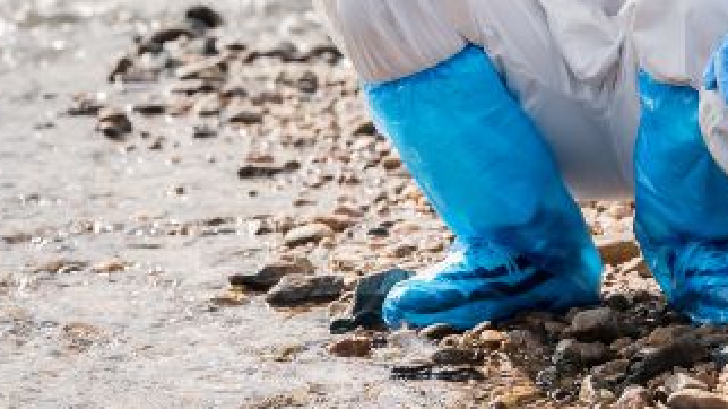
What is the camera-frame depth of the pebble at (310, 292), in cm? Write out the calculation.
Opposite edges: (267, 291), (345, 289)
Physical size across the view: about 14.9 cm
Size in pixels = sqrt((345 - 267)^2 + (291 - 289)^2) = 78 px
Focal length: about 2470 px
Distance = focal length * physical size / size in pixels = 2470 * 14.9 / 78 = 471.8 cm
